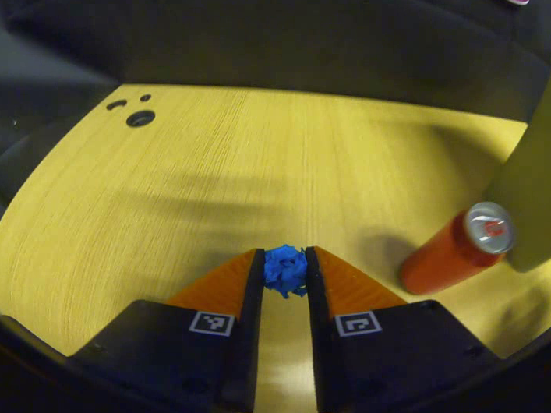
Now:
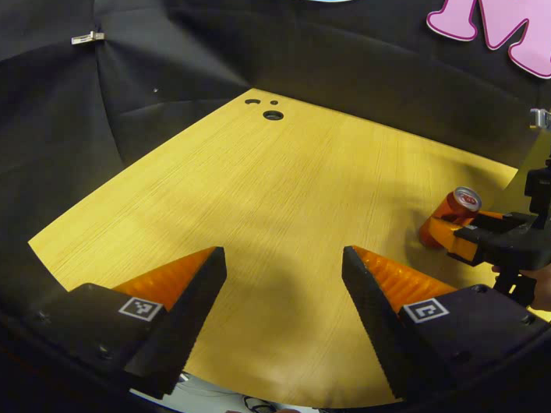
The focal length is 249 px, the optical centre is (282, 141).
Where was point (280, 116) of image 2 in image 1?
[151, 117]
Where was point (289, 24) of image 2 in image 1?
out of view
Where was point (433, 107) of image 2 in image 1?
[372, 56]
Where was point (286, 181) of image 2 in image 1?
[162, 235]
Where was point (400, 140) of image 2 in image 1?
[333, 111]
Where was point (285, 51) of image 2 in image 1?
[135, 22]
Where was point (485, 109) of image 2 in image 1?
[449, 48]
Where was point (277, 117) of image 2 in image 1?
[147, 119]
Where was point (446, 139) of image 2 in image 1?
[398, 96]
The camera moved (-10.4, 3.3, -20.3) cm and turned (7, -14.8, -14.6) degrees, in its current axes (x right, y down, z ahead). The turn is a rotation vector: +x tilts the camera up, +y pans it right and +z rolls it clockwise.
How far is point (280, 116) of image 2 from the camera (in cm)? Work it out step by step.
Same point in image 1: (151, 117)
Lens distortion: too large to triangulate
Estimated depth ≈ 65.8 cm
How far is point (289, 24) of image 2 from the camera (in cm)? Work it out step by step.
Same point in image 1: out of view, so can't triangulate
Estimated depth ≈ 54.0 cm
